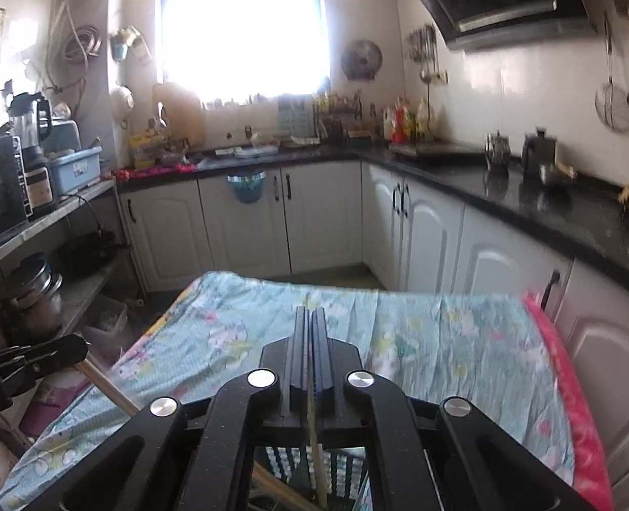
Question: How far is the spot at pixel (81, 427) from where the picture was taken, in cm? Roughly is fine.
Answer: 33 cm.

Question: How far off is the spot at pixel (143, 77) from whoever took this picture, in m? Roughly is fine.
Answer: 1.55 m.

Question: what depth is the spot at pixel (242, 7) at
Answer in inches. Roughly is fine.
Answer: 62 in.

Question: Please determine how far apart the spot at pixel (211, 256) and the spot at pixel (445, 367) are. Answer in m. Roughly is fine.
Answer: 1.38 m.

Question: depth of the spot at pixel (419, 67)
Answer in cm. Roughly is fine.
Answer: 167 cm.

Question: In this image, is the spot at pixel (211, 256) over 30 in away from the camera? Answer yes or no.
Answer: Yes.

